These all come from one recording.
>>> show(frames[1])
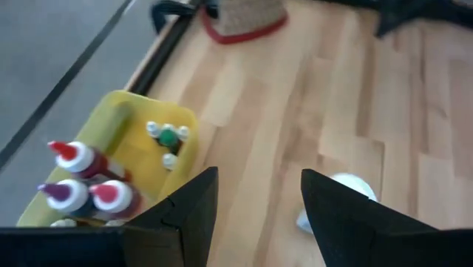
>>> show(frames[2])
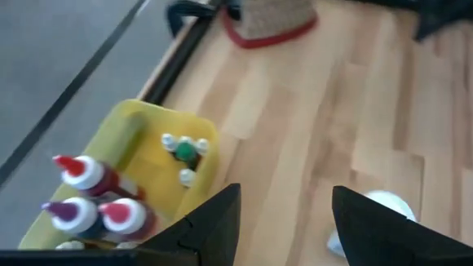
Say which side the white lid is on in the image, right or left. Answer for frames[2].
Left.
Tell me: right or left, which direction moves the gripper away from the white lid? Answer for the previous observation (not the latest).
Right.
